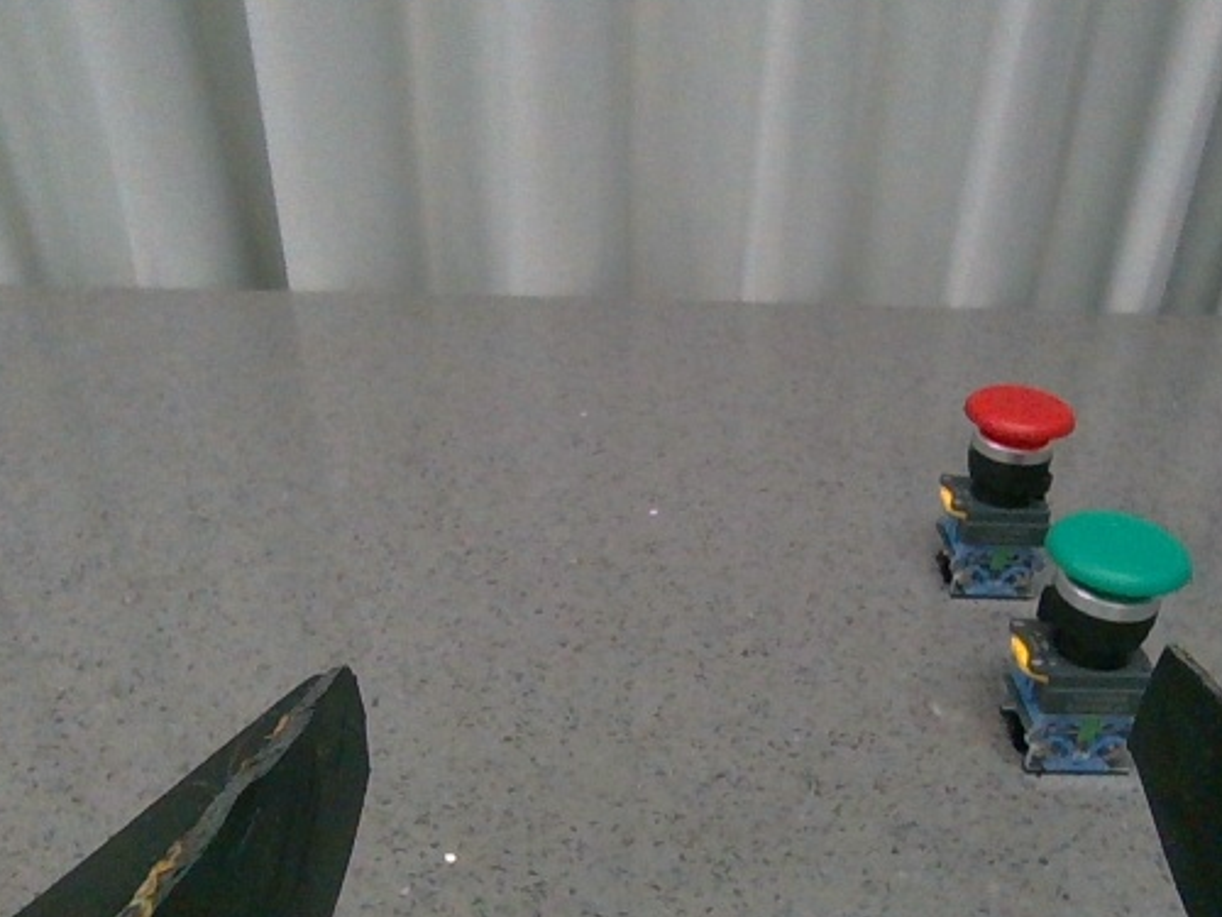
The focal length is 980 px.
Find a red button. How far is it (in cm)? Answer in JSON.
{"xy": [1015, 416], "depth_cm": 34.2}
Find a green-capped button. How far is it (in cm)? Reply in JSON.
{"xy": [1118, 556], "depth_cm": 26.7}
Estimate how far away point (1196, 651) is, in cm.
35.0
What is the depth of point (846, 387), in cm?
54.9
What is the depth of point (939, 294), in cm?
67.9
